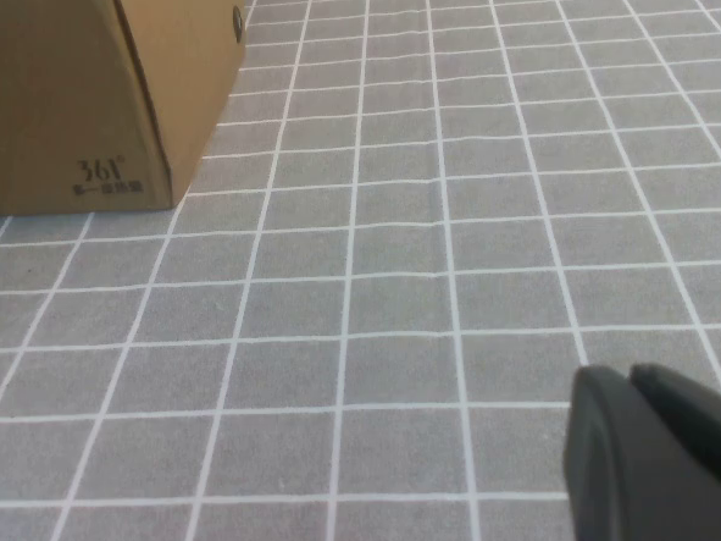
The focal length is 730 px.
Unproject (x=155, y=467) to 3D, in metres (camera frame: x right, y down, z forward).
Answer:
(-0.076, 0.073, 0.271)

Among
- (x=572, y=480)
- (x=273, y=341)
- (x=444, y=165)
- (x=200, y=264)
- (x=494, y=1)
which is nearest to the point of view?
(x=572, y=480)

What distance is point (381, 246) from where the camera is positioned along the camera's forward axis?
1.183 feet

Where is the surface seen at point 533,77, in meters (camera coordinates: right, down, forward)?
(0.111, -0.124, 0.480)

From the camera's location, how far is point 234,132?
0.459 m

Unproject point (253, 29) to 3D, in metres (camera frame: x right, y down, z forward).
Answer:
(-0.085, -0.189, 0.581)

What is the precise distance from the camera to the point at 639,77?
0.469 metres

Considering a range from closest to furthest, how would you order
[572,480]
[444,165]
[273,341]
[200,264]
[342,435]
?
[572,480]
[342,435]
[273,341]
[200,264]
[444,165]

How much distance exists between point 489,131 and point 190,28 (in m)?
0.182

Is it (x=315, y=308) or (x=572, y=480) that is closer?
(x=572, y=480)

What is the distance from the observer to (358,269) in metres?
0.349

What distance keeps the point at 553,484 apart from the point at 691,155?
0.226 metres

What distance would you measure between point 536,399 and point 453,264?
0.086 m

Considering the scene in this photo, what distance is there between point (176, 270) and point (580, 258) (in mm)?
192

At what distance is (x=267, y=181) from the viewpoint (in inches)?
16.30

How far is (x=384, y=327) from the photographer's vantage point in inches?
12.48

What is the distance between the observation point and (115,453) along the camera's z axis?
277 millimetres

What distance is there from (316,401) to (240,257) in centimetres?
10.3

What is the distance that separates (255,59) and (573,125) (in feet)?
0.778

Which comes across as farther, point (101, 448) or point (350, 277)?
point (350, 277)

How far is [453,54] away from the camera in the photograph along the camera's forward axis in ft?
1.696

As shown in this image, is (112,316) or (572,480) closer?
(572,480)

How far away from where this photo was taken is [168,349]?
317 millimetres
